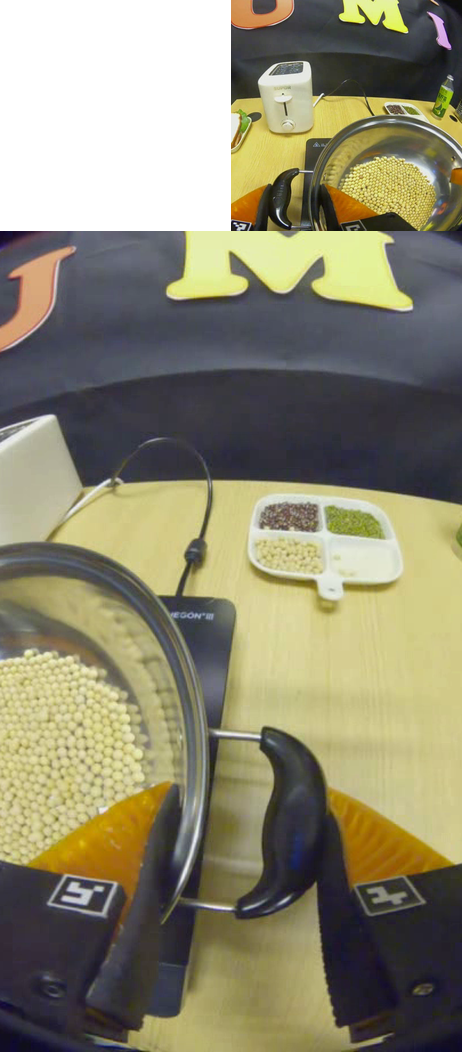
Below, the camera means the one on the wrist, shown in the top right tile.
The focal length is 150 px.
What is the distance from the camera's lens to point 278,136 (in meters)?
0.311

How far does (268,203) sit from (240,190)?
158 mm

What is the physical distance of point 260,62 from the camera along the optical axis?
0.432 meters

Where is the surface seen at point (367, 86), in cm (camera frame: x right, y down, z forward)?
(9.9, -14.2, 62.5)

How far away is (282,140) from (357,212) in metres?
0.273

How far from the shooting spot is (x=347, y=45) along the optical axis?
1.651 feet

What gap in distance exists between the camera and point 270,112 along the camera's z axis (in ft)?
0.918

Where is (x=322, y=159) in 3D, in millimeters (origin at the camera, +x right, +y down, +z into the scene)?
(-23, 52, 140)

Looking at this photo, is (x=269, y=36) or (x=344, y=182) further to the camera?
(x=269, y=36)

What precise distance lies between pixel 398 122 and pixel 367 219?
0.584 ft

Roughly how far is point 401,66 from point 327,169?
641 mm

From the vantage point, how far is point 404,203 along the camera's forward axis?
0.539 feet

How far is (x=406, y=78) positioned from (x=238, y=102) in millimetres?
769

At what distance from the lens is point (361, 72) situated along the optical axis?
1.901 ft

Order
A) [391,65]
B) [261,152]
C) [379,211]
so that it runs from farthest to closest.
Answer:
[391,65], [261,152], [379,211]

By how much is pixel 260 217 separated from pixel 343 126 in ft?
1.109

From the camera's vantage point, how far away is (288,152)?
27.4 cm

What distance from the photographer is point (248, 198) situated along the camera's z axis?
0.078 m

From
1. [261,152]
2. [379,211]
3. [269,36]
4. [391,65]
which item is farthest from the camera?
[391,65]

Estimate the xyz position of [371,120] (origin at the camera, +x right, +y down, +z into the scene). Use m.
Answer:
(0.037, 0.008, 0.207)

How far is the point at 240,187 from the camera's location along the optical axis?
17.0 centimetres

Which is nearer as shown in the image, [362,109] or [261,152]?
[261,152]

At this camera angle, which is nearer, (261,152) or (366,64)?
(261,152)
